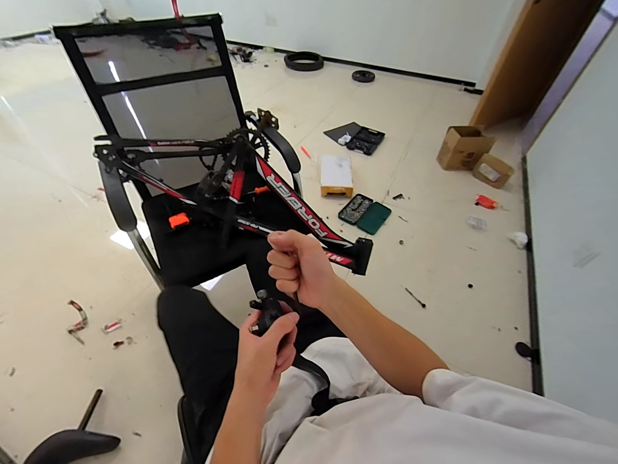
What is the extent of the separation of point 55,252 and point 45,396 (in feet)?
2.304

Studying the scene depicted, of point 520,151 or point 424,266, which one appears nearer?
point 424,266

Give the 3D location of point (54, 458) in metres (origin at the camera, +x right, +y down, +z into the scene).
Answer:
(-0.744, 0.660, 0.790)

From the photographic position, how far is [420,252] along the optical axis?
4.602ft

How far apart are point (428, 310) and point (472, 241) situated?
1.524 feet

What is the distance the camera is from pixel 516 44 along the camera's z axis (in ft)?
5.293

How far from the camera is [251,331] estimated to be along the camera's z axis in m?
0.362

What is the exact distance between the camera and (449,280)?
1.317 meters

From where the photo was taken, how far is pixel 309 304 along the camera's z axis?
1.242 feet

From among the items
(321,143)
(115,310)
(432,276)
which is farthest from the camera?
(321,143)

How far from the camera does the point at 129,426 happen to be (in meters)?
0.894

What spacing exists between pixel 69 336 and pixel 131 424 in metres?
0.457

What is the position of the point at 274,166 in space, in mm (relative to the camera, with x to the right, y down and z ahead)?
(-113, -218, 895)

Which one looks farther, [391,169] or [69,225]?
[391,169]

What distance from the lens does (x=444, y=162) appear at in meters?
1.859

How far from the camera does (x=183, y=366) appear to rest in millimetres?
554

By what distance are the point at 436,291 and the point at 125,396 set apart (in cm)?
132.0

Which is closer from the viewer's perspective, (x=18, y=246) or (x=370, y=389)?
(x=370, y=389)

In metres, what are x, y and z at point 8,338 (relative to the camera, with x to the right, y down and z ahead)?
(-1.184, 0.421, 1.067)

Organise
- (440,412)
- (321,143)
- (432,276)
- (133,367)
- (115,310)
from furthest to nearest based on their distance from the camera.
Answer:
(321,143)
(432,276)
(115,310)
(133,367)
(440,412)

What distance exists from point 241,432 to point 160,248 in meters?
0.657

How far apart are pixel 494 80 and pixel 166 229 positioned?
2.243m

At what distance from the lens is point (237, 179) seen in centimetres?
84.0
